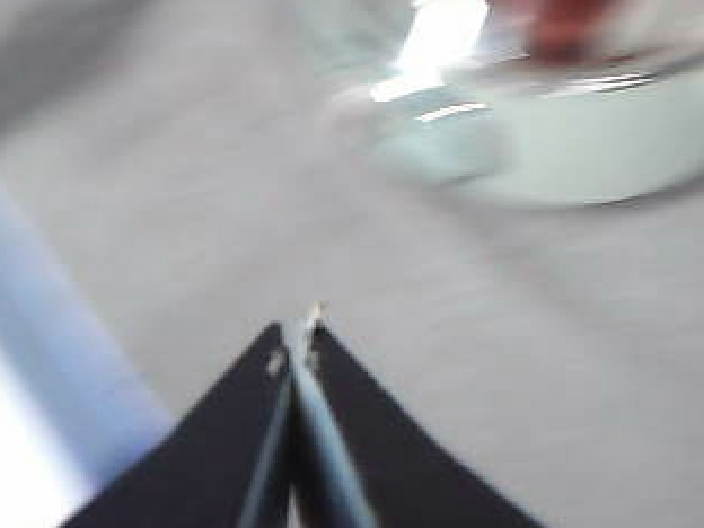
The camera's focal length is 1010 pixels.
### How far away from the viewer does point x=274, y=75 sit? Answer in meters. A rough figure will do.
~0.58 m

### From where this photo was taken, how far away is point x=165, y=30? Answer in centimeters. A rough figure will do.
~60 cm

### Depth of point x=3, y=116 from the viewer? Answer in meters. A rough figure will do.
~0.60 m

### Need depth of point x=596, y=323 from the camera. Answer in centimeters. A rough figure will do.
~50 cm

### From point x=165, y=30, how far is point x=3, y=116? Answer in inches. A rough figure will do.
~4 in

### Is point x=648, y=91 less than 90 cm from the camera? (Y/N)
Y

